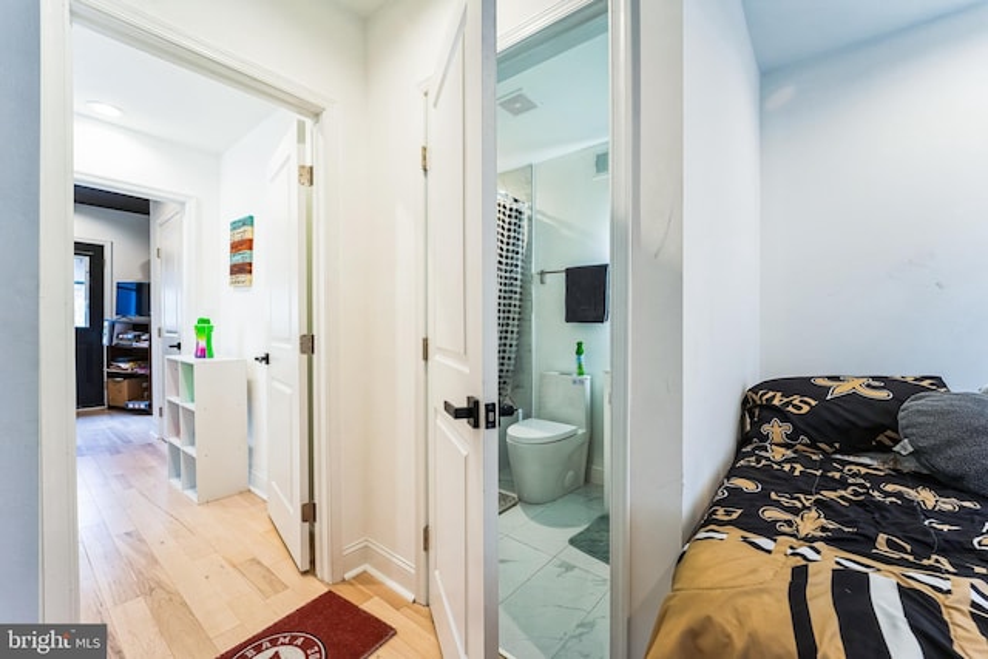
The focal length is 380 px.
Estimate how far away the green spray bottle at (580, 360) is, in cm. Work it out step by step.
Edges: (579, 340), (580, 376)
Actual size ≈ 25.8 cm
Size in the image = √((580 - 579)² + (376 - 340)²) = 36 px
Depth = focal length · actual size / size in the image = 380 · 25.8 / 36 = 272.3 cm
